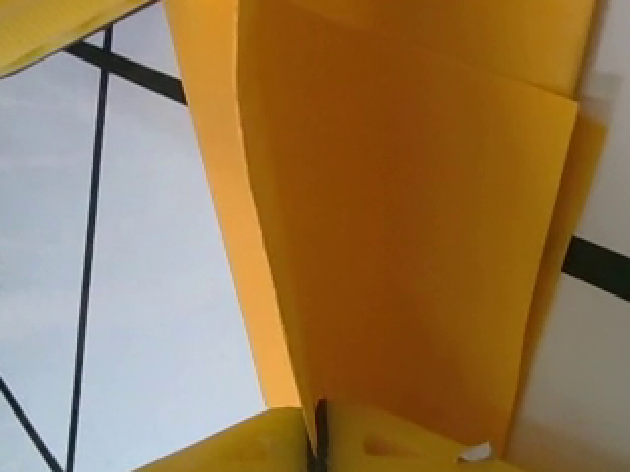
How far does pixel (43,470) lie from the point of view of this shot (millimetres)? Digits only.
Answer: 204
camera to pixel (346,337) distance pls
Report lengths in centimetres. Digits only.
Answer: 9.7
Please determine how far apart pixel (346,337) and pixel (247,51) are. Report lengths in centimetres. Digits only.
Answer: 3.6
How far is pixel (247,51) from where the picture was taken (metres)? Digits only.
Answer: 0.087
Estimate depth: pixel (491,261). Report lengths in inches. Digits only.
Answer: 3.4
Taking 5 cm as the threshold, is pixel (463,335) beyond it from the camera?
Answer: Yes
